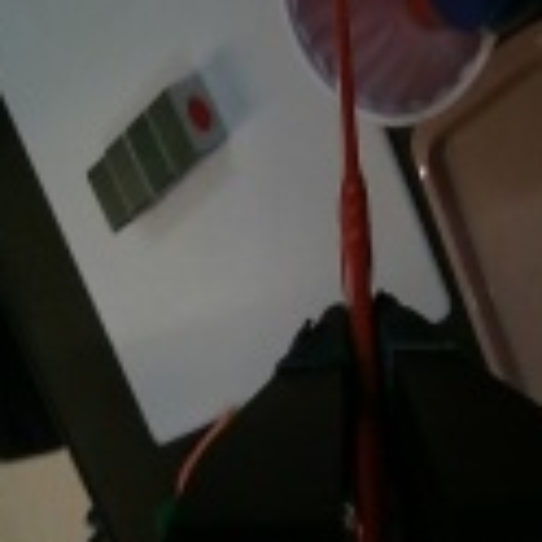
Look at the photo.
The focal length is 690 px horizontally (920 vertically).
Input: The spot at (233,364) and the spot at (535,277): which one is nearer to the camera? Use a full sentence.
Output: Between the spot at (233,364) and the spot at (535,277), the one more in the foreground is the spot at (535,277).
Input: From where this photo was taken, how far away is the spot at (356,408)? Use a full sentence.
Output: The spot at (356,408) lies at roughly 11.5 cm from the camera.
Input: Tell me how far into the scene the spot at (246,264) sits, measured from the camera. Use a full sentence.
Output: Along the camera's viewing axis, the spot at (246,264) is 47.6 cm out.
Input: Which is closest to the camera between the spot at (465,72) and the spot at (474,246)? Use a full sentence.
Output: Of the spot at (465,72) and the spot at (474,246), the lower depth value goes to the spot at (465,72).
